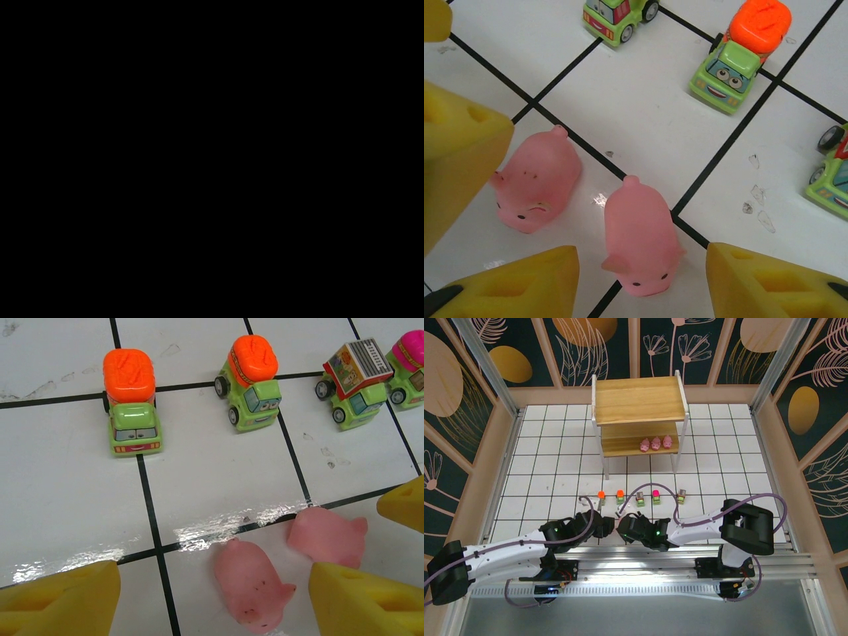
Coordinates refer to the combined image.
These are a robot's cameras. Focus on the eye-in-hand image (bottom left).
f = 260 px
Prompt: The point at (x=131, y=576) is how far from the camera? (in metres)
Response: 0.138 metres

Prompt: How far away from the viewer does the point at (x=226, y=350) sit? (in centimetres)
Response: 19.2 centimetres

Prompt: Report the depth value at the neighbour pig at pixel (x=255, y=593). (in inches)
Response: 4.9 inches

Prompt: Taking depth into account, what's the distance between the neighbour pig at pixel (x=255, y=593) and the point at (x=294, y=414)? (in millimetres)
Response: 127 millimetres

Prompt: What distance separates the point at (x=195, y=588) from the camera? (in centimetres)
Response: 14.3 centimetres

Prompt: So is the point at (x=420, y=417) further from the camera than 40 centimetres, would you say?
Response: no

